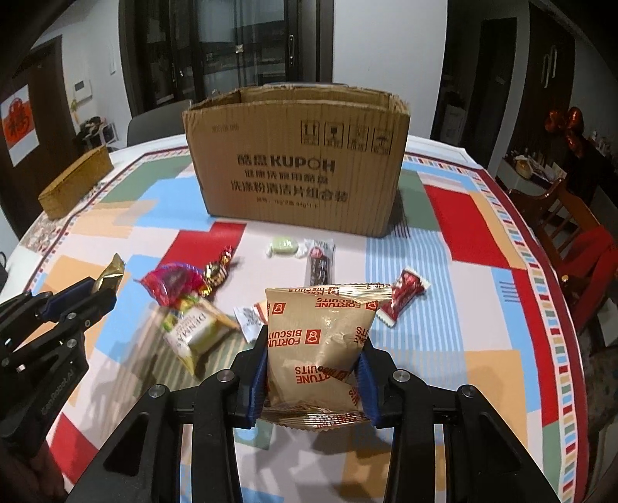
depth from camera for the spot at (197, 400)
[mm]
59
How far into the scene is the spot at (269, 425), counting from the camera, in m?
0.148
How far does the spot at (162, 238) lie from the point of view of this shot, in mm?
281
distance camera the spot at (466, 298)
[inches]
8.6
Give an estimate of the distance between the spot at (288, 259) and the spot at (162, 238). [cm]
18.5
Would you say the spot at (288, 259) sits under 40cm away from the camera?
Yes
